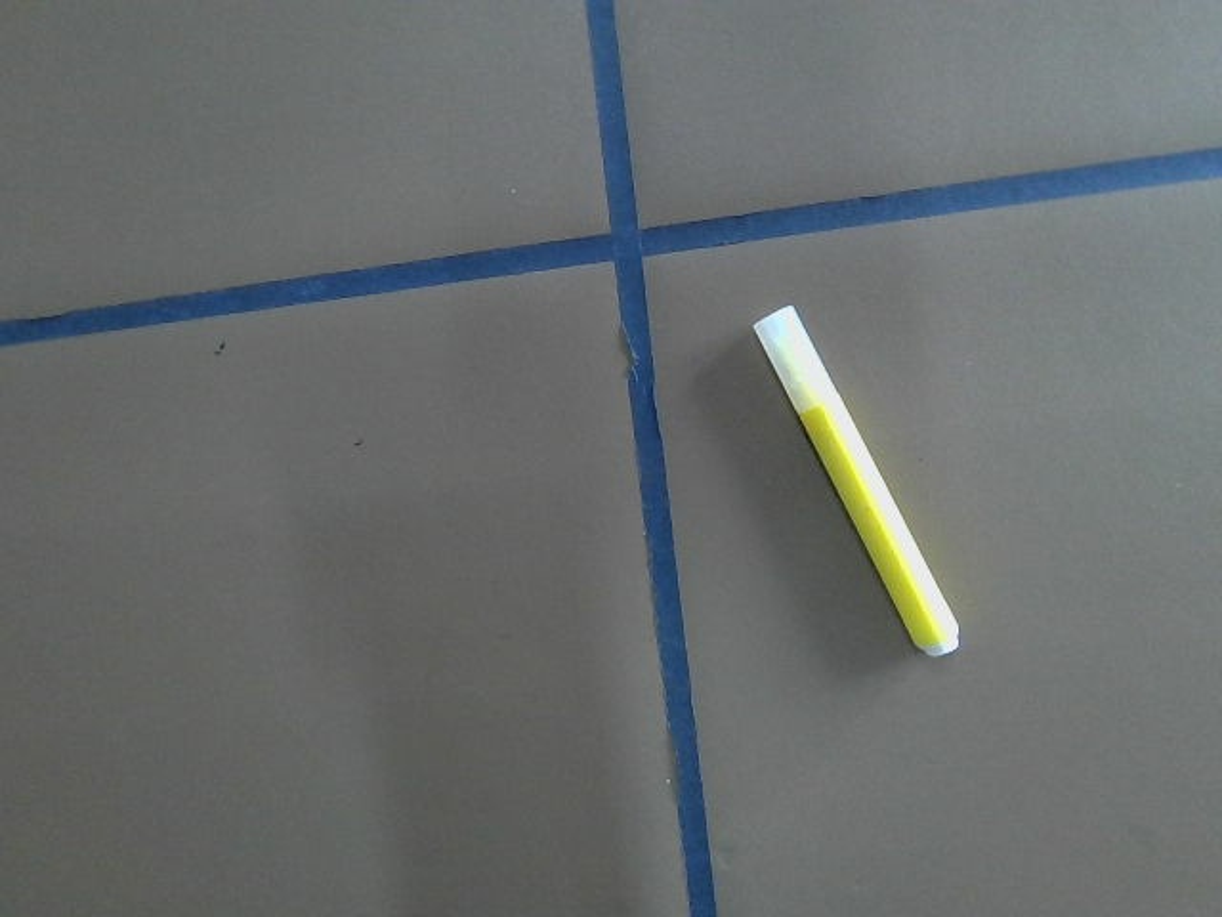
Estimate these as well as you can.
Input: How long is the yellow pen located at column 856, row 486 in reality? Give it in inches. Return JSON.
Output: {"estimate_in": 5.2}
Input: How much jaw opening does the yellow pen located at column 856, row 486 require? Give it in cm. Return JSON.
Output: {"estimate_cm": 1.6}
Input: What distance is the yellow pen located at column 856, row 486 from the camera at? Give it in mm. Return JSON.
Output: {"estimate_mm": 307}
